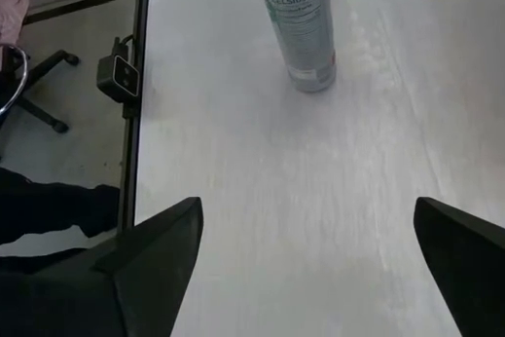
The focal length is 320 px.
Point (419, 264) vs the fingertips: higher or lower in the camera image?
lower
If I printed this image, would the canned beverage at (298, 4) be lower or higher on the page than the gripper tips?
higher
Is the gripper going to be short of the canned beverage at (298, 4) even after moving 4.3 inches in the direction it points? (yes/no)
yes
